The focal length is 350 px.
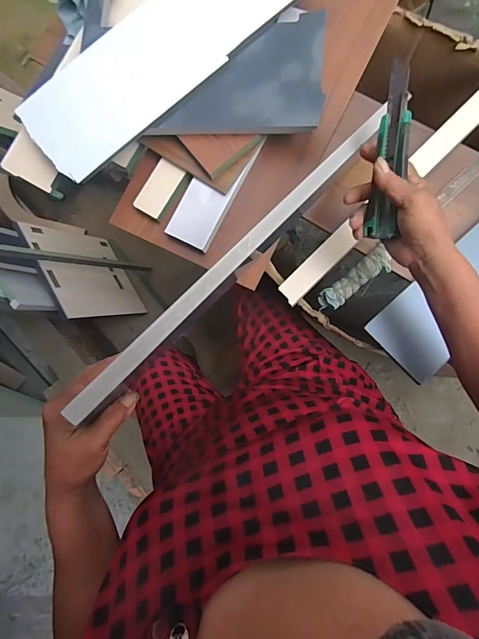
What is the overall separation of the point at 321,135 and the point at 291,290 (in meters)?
0.248

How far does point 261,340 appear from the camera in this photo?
1.902 ft

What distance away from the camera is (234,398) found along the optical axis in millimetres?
465

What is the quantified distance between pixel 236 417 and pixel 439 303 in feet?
0.816

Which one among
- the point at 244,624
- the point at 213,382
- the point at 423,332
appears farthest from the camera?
the point at 213,382

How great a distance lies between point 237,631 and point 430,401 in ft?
3.147

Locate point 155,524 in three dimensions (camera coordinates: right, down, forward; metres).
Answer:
(-0.062, 0.152, 0.261)

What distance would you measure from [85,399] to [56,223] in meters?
1.079

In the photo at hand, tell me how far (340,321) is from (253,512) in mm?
734

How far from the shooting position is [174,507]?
266 millimetres

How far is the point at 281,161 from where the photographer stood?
21.66 inches

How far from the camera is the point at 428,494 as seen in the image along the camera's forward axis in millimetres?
215

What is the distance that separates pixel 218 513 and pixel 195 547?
25mm

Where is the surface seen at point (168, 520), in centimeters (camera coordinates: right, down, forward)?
(-5.2, 14.8, 26.0)

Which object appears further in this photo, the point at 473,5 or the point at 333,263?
the point at 473,5

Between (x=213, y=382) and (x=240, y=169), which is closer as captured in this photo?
(x=240, y=169)

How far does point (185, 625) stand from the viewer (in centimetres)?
19.3

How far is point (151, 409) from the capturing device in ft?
1.918

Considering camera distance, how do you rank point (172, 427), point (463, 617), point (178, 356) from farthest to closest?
1. point (178, 356)
2. point (172, 427)
3. point (463, 617)

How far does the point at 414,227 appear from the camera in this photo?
13.72 inches

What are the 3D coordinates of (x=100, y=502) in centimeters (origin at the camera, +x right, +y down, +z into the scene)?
(-14.0, 18.4, 35.4)

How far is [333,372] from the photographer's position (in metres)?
0.511

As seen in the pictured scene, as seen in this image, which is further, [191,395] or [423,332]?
[191,395]
